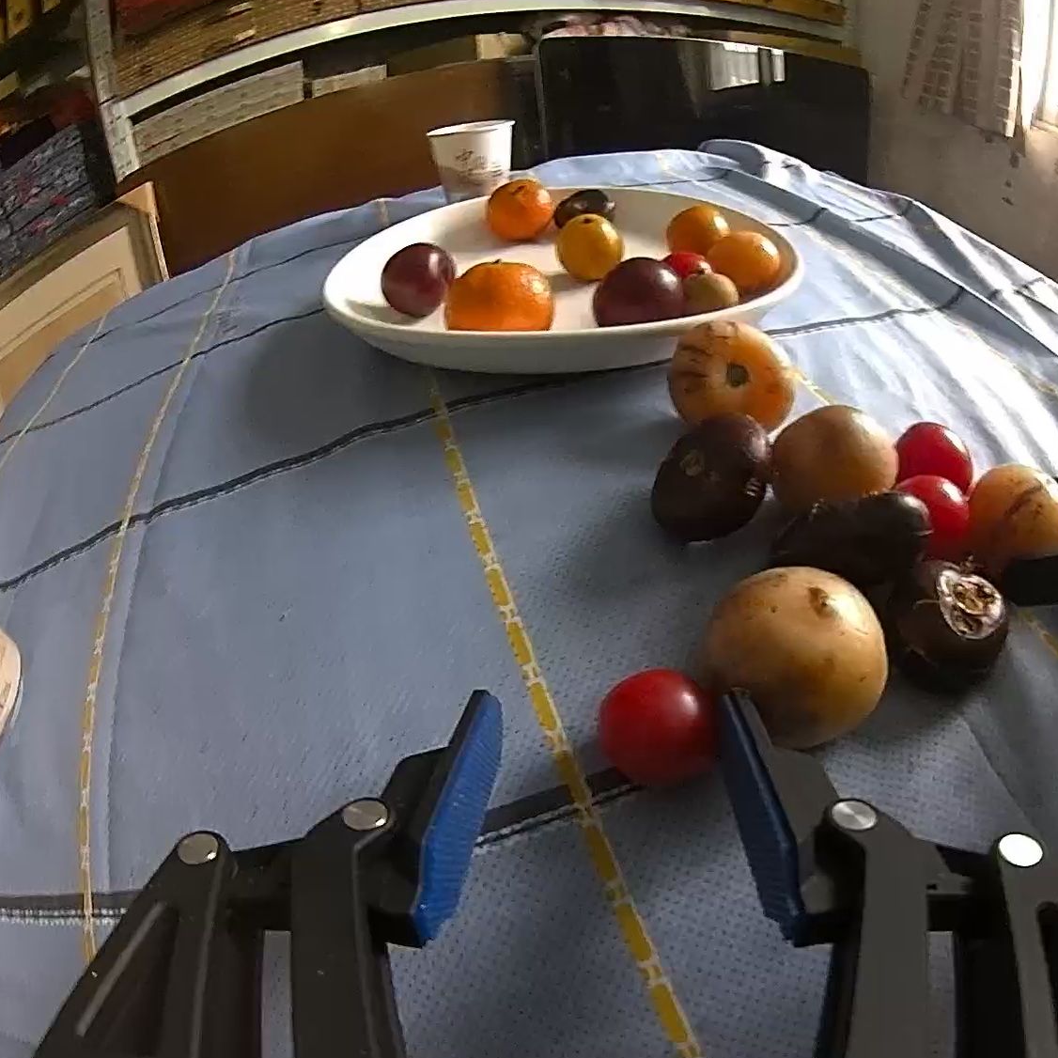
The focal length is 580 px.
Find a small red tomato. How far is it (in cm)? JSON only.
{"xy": [657, 727], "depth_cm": 11.7}
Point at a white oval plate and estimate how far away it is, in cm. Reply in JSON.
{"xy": [523, 351], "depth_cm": 20.2}
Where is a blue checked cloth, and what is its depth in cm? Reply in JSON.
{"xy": [260, 547], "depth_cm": 18.3}
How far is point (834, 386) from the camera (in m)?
0.24
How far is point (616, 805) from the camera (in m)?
0.13
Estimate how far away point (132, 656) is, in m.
0.15
